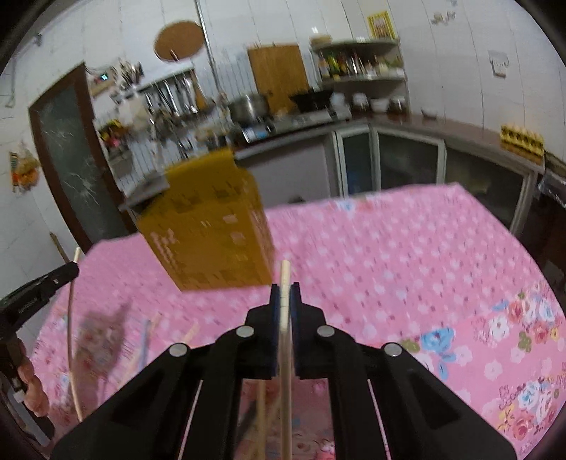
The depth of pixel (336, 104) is 55 inches.
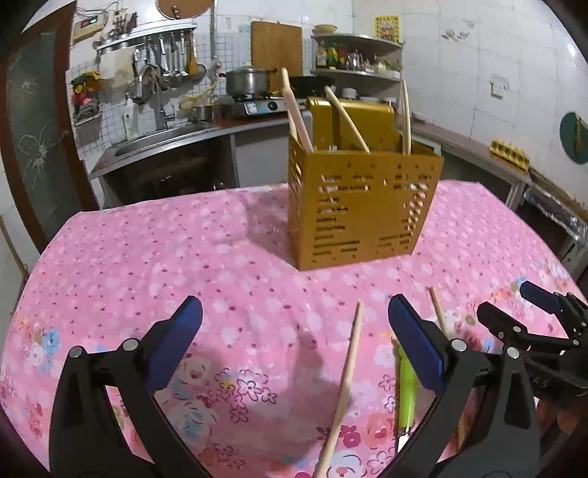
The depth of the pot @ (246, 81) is 38 inches.
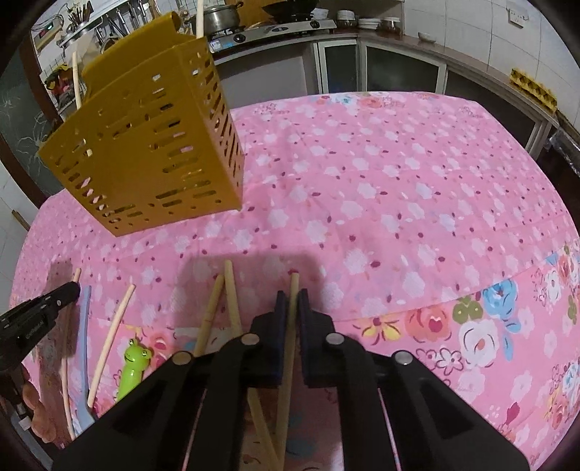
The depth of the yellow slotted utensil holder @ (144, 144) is 4 inches.
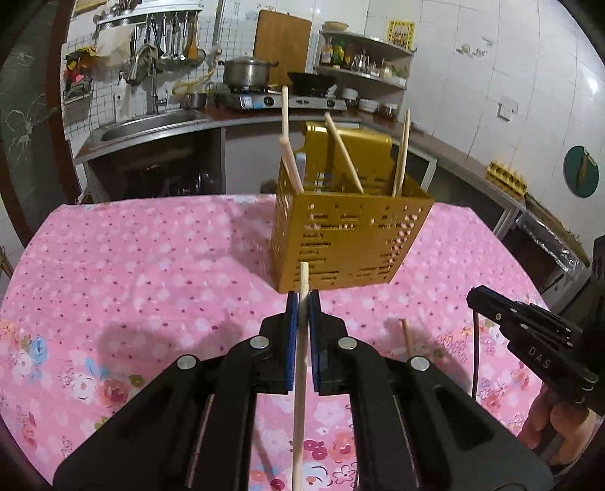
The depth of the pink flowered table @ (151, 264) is 10 inches.
